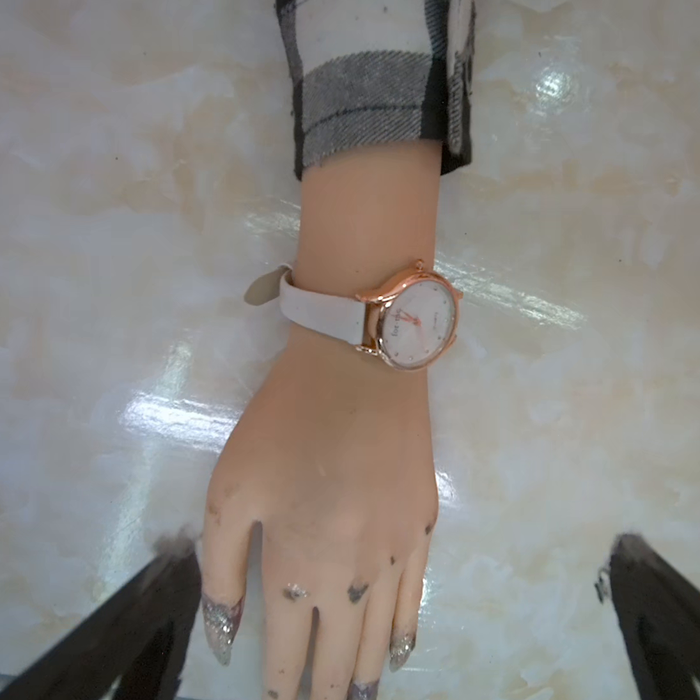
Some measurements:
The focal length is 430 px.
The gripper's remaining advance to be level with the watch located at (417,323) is two inches.
